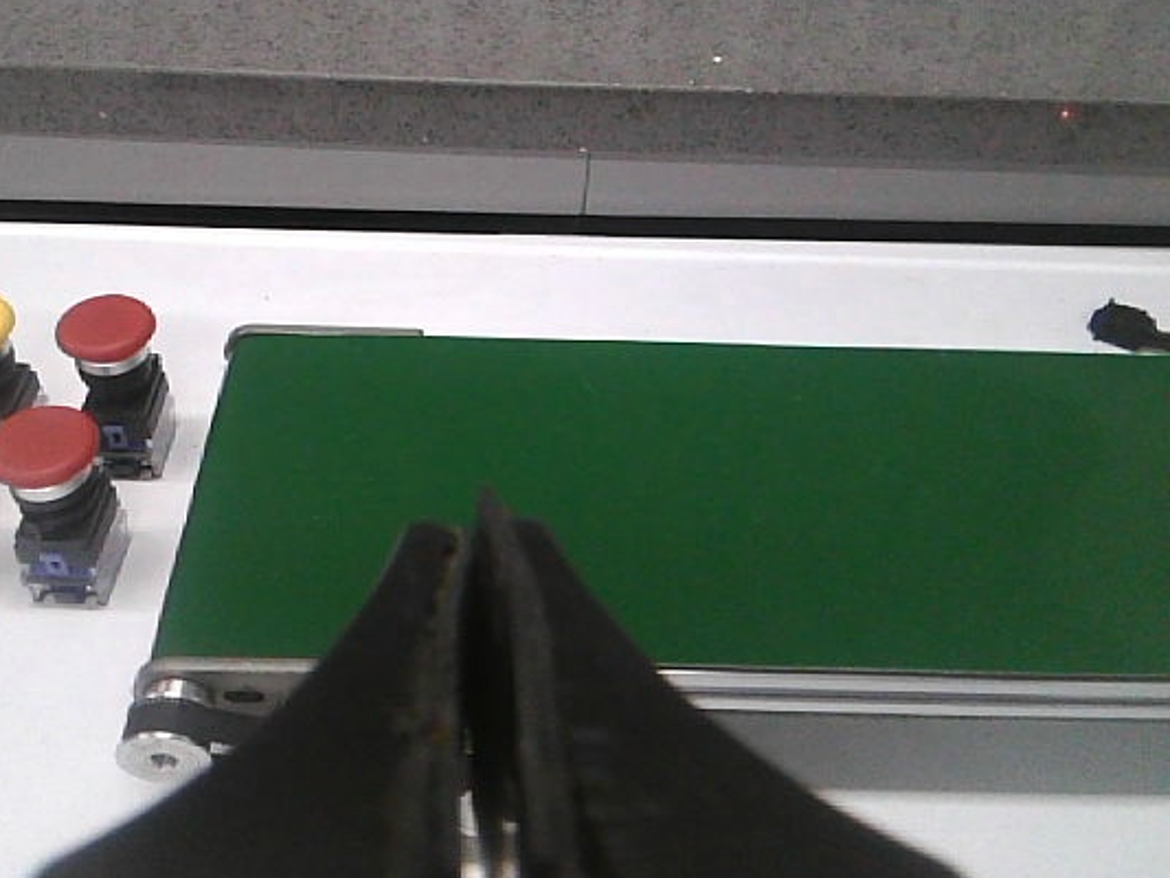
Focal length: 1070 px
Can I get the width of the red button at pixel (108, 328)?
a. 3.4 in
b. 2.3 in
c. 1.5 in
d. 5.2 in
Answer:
c
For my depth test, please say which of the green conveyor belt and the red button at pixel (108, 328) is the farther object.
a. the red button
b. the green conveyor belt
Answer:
a
